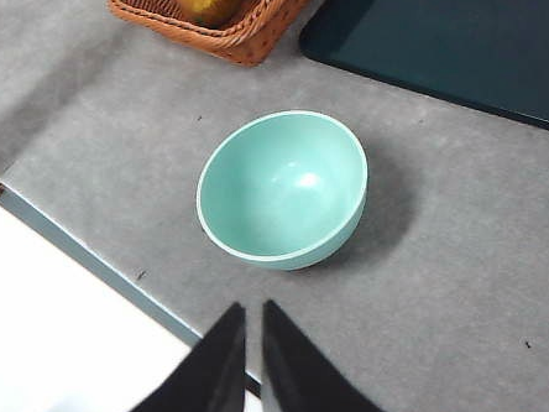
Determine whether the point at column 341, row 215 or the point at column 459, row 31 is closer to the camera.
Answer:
the point at column 341, row 215
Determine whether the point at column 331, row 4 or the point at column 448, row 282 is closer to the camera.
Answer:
the point at column 448, row 282
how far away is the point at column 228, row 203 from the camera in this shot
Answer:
roughly 401 mm
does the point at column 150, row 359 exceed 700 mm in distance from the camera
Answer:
nope
